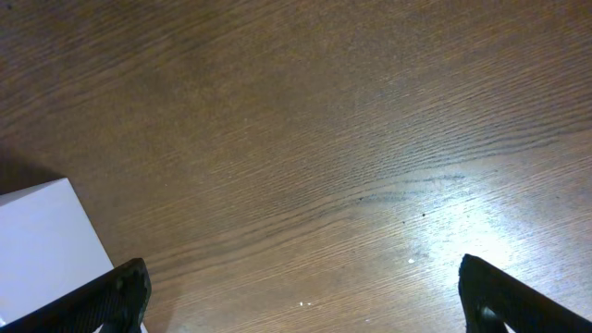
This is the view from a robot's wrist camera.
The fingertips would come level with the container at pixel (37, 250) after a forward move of 8.6 centimeters.
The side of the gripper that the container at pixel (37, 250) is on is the left.
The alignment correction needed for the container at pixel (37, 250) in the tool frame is 17.3 centimeters left and 6.4 centimeters down.
